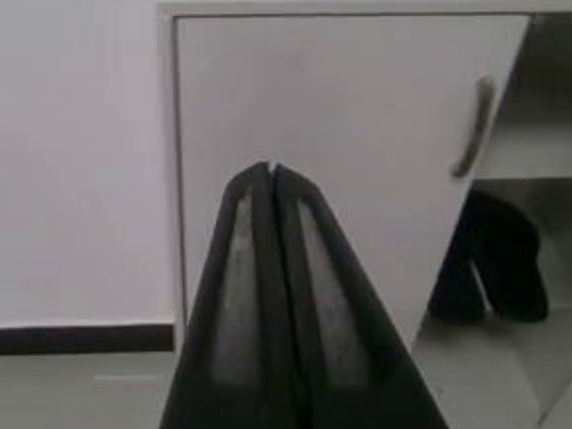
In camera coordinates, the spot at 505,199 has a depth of 1.075m.
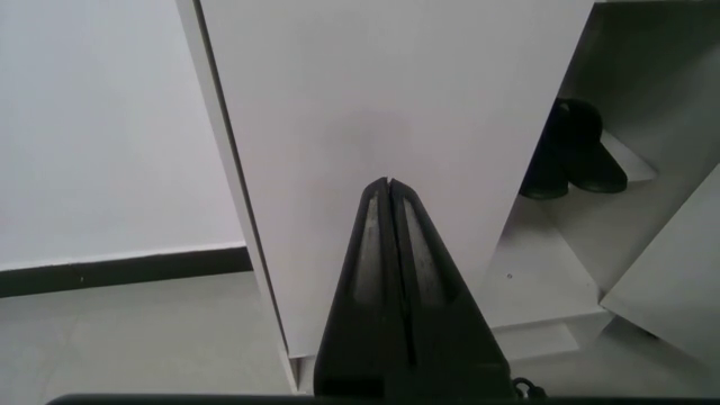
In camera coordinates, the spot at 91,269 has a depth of 0.782m.
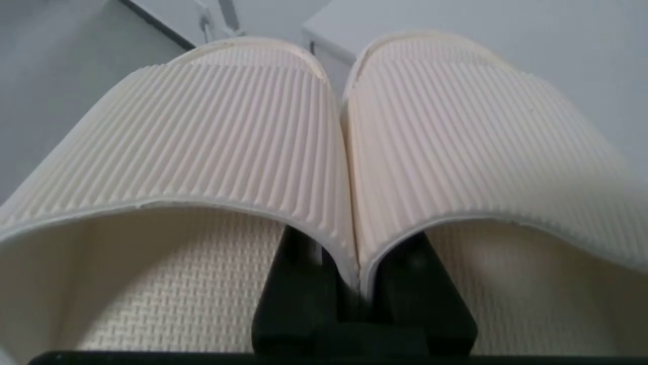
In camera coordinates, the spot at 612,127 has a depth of 0.278m.
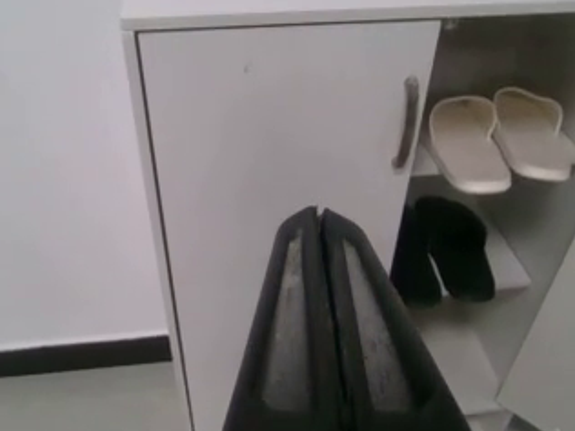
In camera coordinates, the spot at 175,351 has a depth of 0.767m.
